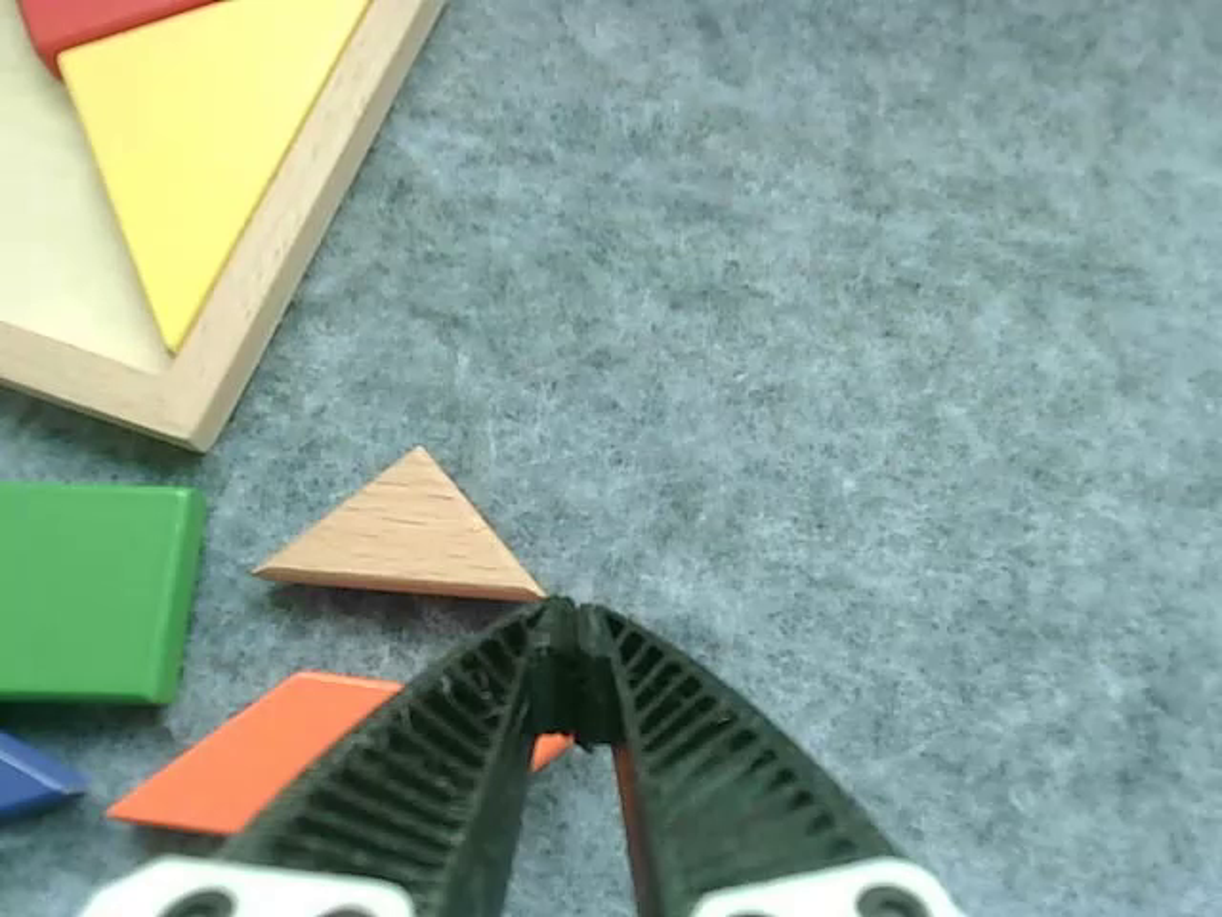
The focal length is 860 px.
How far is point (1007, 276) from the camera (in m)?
0.171
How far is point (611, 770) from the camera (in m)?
0.140
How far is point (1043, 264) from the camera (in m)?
0.172
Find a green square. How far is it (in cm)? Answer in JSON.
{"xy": [100, 558], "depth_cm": 13.6}
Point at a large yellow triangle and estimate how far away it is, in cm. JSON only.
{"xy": [193, 100], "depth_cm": 16.3}
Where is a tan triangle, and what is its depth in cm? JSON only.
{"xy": [405, 533], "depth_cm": 14.1}
